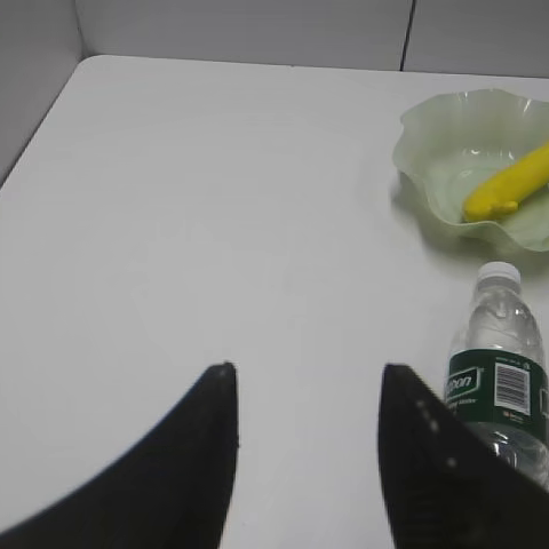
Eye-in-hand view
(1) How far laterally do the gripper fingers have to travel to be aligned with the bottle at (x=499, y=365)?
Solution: Looks like 4.7 inches to the right.
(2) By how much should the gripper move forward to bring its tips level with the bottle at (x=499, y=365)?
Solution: 7.7 inches forward.
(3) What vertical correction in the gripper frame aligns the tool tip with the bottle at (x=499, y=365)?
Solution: It's 4.3 inches down.
